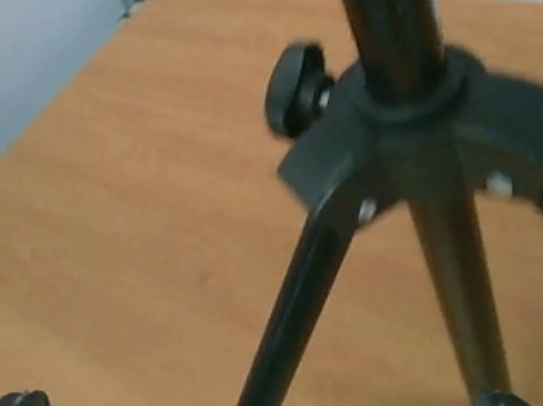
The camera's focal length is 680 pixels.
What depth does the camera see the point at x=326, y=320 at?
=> roughly 42.6 centimetres
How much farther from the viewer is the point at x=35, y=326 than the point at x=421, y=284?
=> roughly 9.1 centimetres
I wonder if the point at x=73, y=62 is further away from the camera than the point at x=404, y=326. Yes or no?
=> yes
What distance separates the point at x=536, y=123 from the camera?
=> roughly 14.8 centimetres
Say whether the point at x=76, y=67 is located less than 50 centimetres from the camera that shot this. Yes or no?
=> no
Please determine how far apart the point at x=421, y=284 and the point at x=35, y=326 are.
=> roughly 28.9 centimetres
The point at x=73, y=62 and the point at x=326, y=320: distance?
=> roughly 51.6 centimetres
